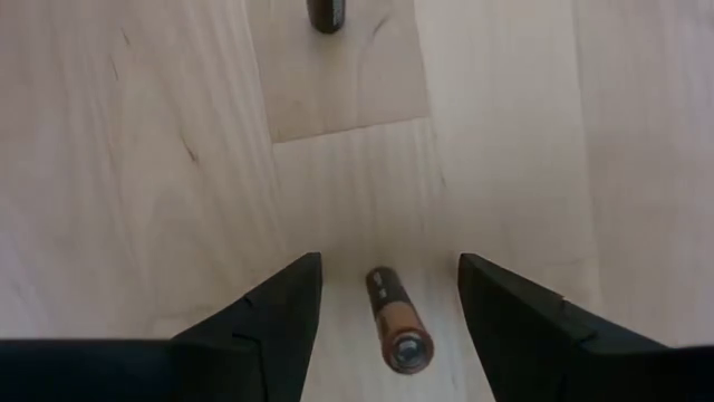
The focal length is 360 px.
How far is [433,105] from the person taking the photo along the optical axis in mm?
107

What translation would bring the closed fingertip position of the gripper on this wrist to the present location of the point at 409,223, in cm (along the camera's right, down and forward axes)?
(0.5, -1.2, 0.0)

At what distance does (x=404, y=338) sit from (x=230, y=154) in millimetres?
71

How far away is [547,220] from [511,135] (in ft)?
0.09

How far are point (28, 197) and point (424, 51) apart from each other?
12.2 centimetres

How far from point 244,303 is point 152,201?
0.06m

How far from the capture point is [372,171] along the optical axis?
10.8cm

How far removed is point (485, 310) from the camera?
0.291 feet

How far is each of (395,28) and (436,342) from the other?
95mm

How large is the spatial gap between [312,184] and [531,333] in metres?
0.07

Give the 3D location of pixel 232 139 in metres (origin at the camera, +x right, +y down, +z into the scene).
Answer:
(-0.037, -0.019, 0.105)

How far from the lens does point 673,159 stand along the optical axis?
0.11 meters

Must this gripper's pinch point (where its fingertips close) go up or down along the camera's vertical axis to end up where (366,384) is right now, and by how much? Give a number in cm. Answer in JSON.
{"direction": "down", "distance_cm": 3.8}

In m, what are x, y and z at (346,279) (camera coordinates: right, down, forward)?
(-0.004, 0.023, 0.110)

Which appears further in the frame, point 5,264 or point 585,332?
point 5,264

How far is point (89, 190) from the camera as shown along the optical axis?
0.343ft

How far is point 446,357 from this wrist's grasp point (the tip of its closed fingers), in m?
0.04

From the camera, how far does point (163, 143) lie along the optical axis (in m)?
0.10

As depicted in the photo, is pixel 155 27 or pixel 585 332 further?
pixel 155 27

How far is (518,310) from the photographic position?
0.244 ft

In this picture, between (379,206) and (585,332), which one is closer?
(585,332)

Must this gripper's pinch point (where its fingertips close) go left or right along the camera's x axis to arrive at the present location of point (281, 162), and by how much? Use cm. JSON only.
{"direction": "left", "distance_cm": 3.3}

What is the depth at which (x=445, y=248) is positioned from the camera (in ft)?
0.36

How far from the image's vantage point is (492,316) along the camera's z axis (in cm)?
8.5

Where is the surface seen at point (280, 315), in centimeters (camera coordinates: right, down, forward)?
(-1.5, 2.1, 6.8)
